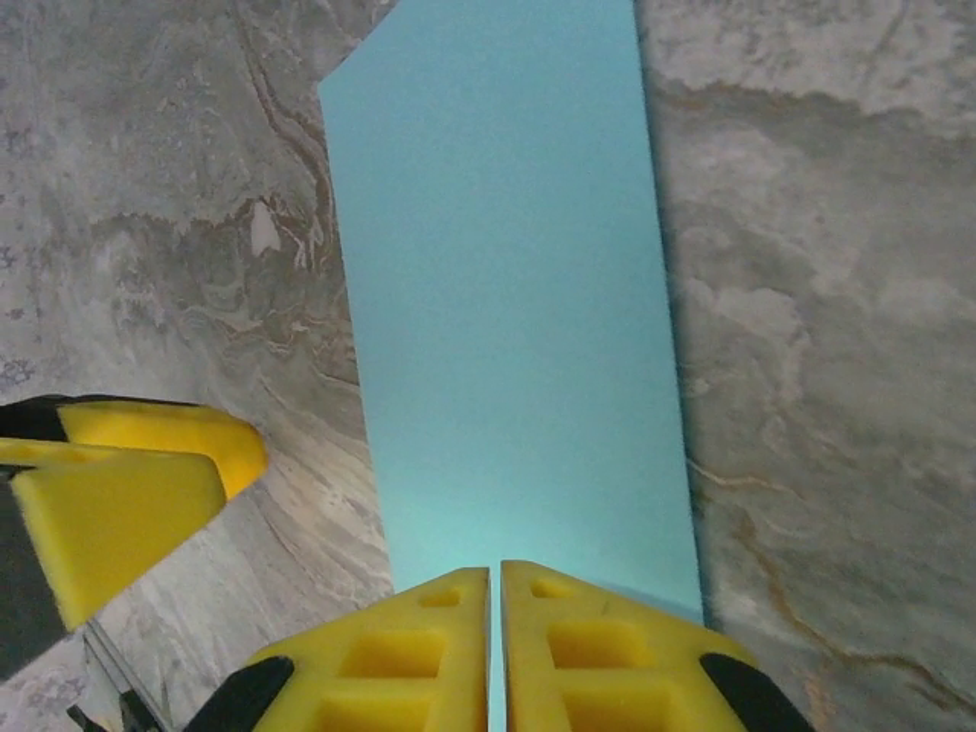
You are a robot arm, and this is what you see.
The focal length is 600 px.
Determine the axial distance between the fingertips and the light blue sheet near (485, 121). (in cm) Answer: 6.1 centimetres.
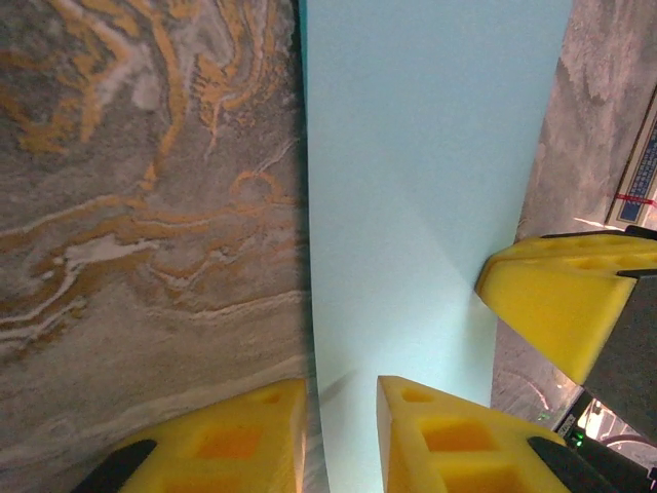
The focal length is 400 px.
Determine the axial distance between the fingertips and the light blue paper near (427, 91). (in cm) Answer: 2.8 centimetres.
